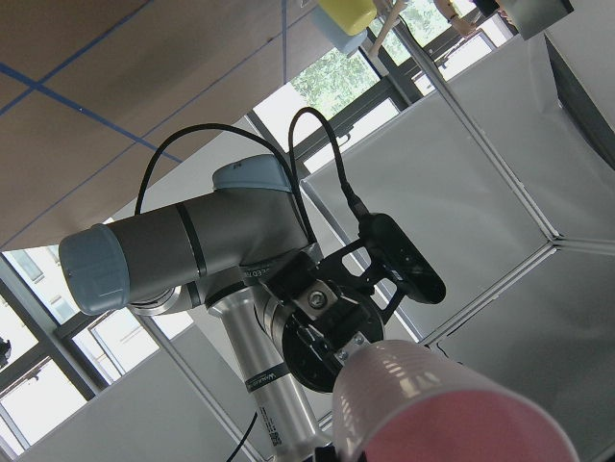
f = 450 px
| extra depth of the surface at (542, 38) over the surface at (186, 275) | 227.9 centimeters |
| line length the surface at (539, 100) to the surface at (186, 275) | 300.0 centimeters |
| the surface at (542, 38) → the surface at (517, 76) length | 25.8 centimeters |
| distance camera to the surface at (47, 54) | 52.7 centimeters |
